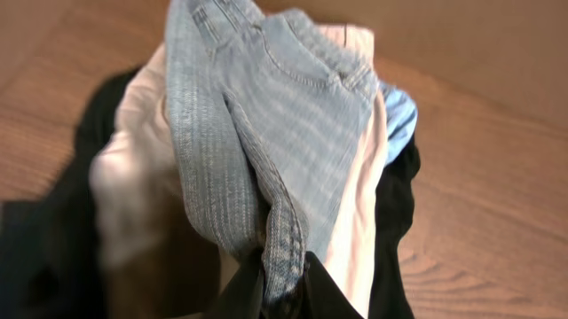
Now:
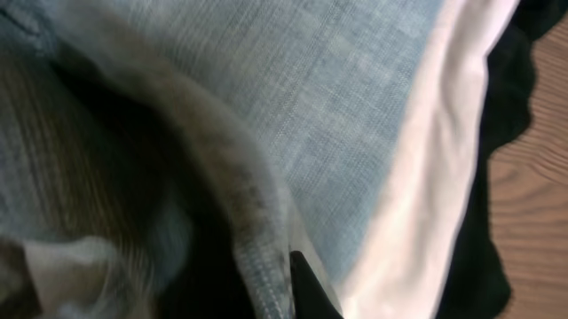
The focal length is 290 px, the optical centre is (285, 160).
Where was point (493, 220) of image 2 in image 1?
[406, 287]
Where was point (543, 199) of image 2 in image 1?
[436, 274]
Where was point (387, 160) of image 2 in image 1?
[325, 233]
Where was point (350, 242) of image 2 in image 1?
hidden
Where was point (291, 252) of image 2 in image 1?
on the gripper
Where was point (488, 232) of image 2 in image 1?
[402, 293]
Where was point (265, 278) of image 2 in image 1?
on the gripper
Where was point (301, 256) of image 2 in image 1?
on the gripper
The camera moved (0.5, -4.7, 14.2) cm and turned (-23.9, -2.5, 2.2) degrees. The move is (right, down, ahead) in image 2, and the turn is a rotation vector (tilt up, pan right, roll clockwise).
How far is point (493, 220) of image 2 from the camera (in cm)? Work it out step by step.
In image 1: (406, 287)
Lens distortion: small
With the camera's turn undone = (406, 287) rotated by (23.9, 2.5, -2.2) degrees = (413, 155)
Disparity in x = 413 - 493 = -80 px
Pixels from centre = 413 - 285 = 128 px
Depth = (focal length * move right - pixels from centre * move ahead) / disparity = (290 * 0.5 - 128 * 14.2) / (-80) = (145 - 1817.6) / (-80) = -1672.6 / (-80) = 20.9 cm
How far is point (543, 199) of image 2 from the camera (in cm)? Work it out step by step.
In image 1: (436, 274)
Lens distortion: small
With the camera's turn undone = (436, 274) rotated by (23.9, 2.5, -2.2) degrees = (444, 143)
Disparity in x = 444 - 543 = -99 px
Pixels from centre = 444 - 285 = 159 px
Depth = (focal length * move right - pixels from centre * move ahead) / disparity = (290 * 0.5 - 159 * 14.2) / (-99) = (145 - 2257.8) / (-99) = -2112.8 / (-99) = 21.3 cm
